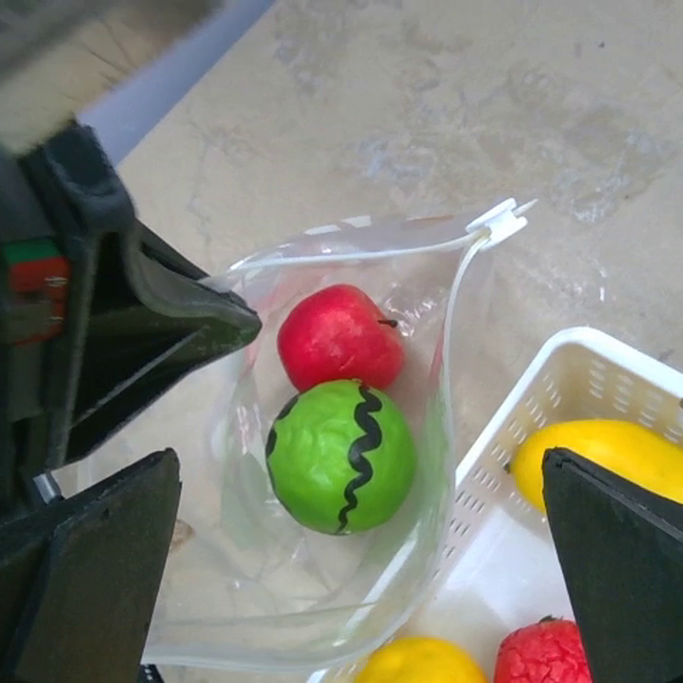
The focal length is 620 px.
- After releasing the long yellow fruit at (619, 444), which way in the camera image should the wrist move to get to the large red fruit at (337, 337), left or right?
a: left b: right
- a
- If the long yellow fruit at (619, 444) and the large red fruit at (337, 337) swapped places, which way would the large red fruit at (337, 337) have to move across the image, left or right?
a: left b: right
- b
